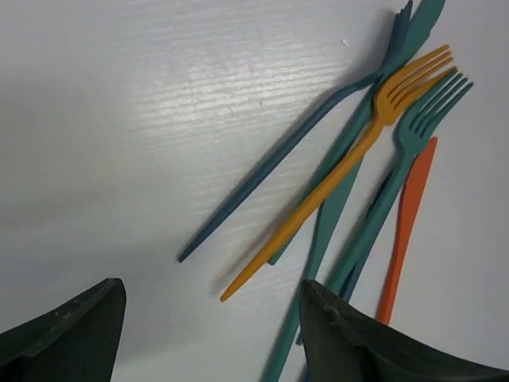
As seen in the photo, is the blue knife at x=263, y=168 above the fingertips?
Yes
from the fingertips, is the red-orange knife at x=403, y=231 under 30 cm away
Yes
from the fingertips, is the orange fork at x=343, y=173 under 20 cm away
Yes
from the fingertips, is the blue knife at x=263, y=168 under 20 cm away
Yes
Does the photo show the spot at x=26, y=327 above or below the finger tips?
Below
